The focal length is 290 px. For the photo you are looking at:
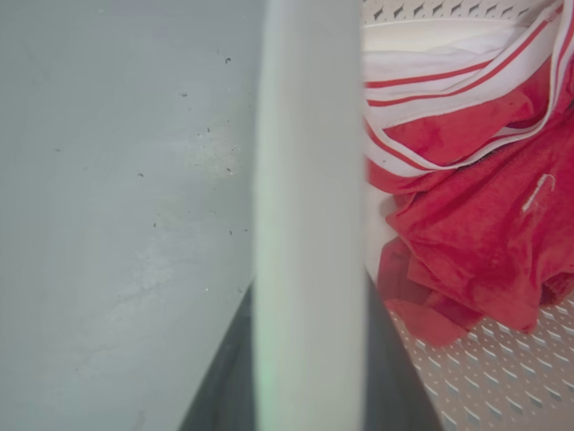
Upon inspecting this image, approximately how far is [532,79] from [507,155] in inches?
2.10

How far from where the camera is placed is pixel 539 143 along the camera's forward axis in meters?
0.168

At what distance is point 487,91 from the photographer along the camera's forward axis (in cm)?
17.8

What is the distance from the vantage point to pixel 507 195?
0.540ft

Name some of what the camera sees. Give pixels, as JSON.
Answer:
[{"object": "blurred white bar", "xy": [308, 149]}]

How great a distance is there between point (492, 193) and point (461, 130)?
0.146 feet

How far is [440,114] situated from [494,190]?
59mm

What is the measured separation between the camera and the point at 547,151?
0.166m

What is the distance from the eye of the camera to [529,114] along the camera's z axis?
0.171m

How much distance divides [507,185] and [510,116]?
4.7cm

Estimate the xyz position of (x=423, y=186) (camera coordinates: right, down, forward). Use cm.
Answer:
(8.7, -1.9, 18.0)

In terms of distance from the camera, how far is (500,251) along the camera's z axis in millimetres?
161

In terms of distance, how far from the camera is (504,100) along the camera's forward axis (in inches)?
6.87

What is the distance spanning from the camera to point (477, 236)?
0.167 meters

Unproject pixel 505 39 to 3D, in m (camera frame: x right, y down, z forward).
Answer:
(0.144, -0.117, 0.171)
